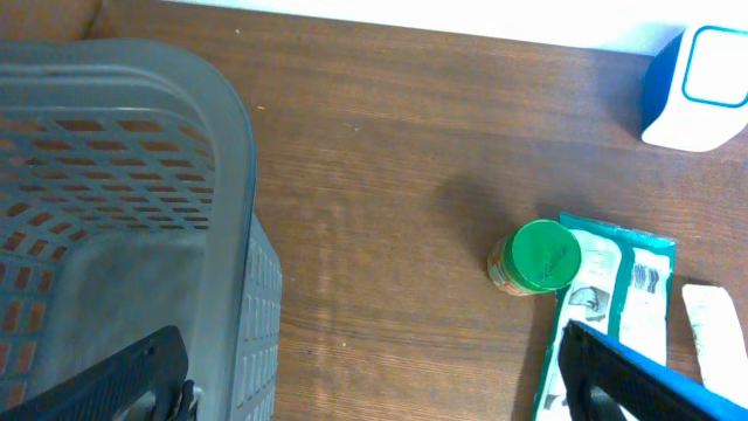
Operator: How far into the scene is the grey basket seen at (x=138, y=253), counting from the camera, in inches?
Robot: ~16.3 in
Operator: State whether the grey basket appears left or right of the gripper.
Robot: left
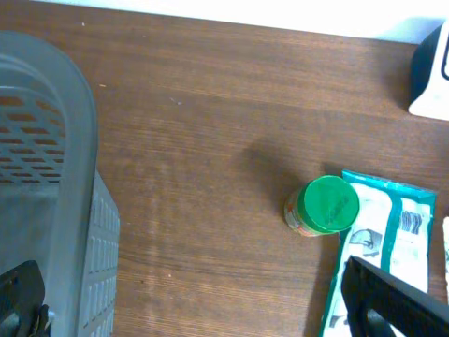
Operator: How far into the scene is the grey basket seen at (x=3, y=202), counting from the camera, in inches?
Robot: ~16.3 in
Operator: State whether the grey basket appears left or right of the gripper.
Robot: left
